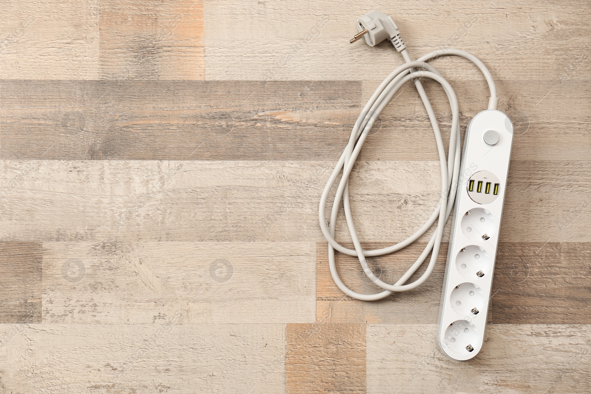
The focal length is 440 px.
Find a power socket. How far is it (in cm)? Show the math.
Pixel: (474, 235)
Endpoints: (456, 359), (492, 109)
Size in pixels = sqrt((492 - 456)^2 + (359 - 109)^2) = 253 px
Physical size: about 29.3 cm
Distance from the camera = focal length * physical size / size in pixels = 440 * 29.3 / 253 = 51.0 cm
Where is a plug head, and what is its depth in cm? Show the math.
Pixel: (376, 27)
Endpoints: (357, 28), (397, 27)
Size in pixels = sqrt((397 - 357)^2 + (28 - 27)^2) = 40 px
Physical size: about 4.8 cm
Distance from the camera = focal length * physical size / size in pixels = 440 * 4.8 / 40 = 52.8 cm
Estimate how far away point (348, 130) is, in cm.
53.6
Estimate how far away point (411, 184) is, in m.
0.535
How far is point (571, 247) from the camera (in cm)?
53.4
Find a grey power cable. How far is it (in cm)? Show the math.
Pixel: (359, 140)
Endpoints: (371, 298), (395, 24)
Size in pixels = sqrt((395 - 371)^2 + (298 - 24)^2) = 275 px
Physical size: about 32.6 cm
Distance from the camera = focal length * physical size / size in pixels = 440 * 32.6 / 275 = 52.2 cm
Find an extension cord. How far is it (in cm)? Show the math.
Pixel: (449, 187)
Endpoints: (385, 14), (451, 357)
Size in pixels = sqrt((451 - 385)^2 + (357 - 14)^2) = 349 px
Physical size: about 41.1 cm
Distance from the camera = focal length * physical size / size in pixels = 440 * 41.1 / 349 = 51.8 cm
